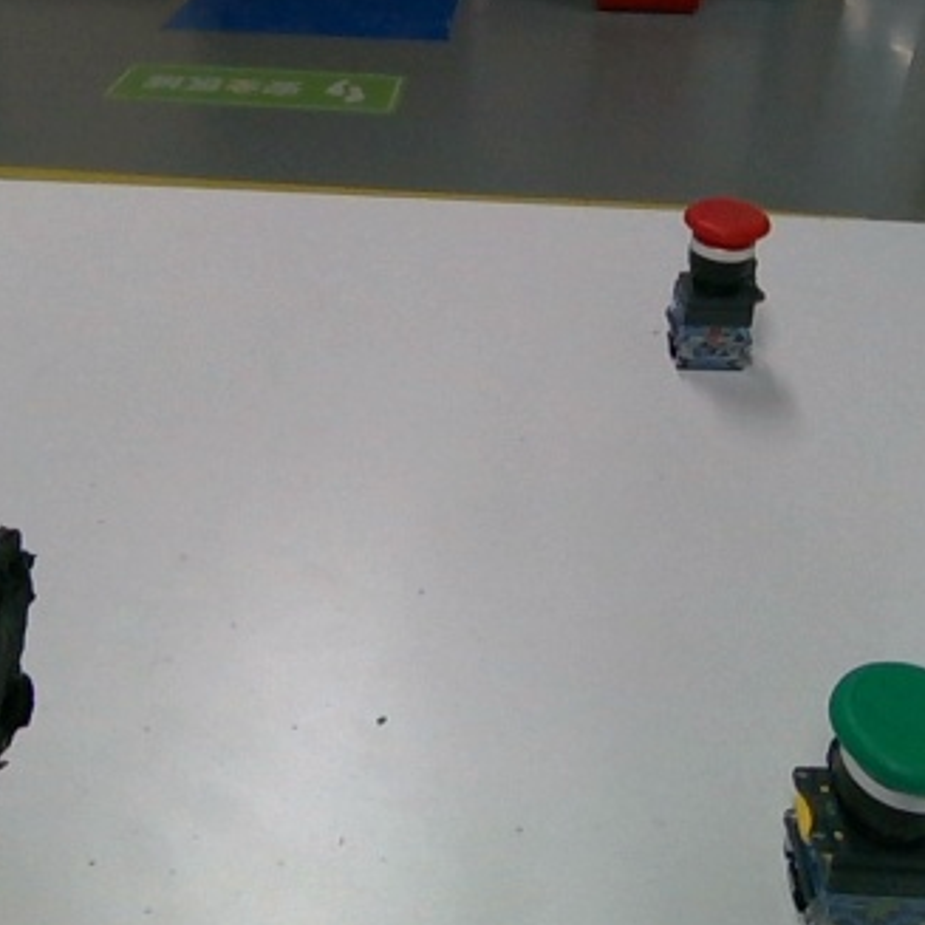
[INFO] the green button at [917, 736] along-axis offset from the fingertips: 9.7 centimeters.
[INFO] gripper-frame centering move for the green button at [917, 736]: Right: 11.3 centimeters and down: 14.2 centimeters.
